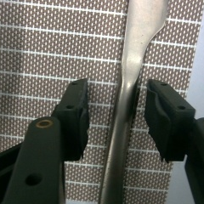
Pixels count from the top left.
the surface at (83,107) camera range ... 0.080 m.
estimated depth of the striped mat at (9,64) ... 0.108 m.
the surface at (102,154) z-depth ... 0.118 m.
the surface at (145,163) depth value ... 0.118 m.
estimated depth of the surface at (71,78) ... 0.109 m.
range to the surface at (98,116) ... 0.113 m.
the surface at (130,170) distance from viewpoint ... 0.119 m.
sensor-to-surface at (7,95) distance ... 0.112 m.
